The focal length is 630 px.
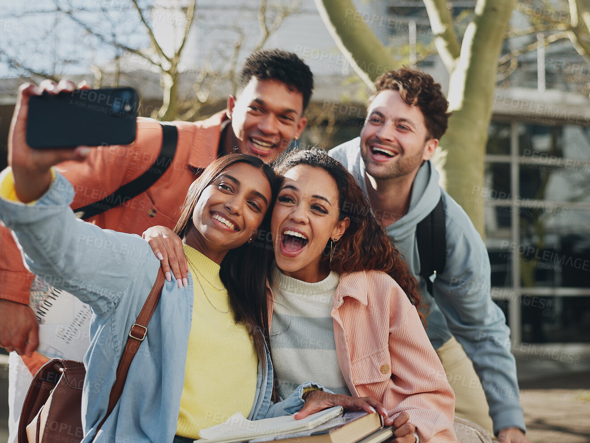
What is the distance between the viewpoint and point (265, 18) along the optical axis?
902 cm

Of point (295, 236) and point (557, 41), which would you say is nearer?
point (295, 236)

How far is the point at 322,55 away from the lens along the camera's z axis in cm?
1019

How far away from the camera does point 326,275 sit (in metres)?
2.36

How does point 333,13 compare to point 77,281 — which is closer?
point 77,281

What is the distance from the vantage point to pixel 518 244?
440 inches

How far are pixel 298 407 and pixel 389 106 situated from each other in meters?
1.57

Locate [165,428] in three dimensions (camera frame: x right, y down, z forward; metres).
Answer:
(-0.36, 0.57, 1.77)

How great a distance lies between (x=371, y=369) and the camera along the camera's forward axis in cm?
211

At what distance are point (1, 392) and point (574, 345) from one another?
9304 millimetres

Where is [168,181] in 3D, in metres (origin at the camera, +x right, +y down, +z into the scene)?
(-0.55, -0.17, 2.81)

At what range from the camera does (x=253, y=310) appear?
2.15 metres

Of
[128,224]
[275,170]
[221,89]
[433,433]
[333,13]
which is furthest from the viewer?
[221,89]

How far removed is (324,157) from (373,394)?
89cm

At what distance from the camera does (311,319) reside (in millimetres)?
2213

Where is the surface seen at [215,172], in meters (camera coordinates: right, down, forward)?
(-0.27, -0.17, 2.20)

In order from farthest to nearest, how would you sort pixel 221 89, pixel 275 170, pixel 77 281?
pixel 221 89
pixel 275 170
pixel 77 281

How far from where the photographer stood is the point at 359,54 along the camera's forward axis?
12.8ft

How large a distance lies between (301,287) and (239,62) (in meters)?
7.52

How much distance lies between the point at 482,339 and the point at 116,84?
6.46 meters

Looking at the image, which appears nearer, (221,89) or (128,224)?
(128,224)

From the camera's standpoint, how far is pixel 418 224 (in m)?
2.87

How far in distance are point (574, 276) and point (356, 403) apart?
10.6 m
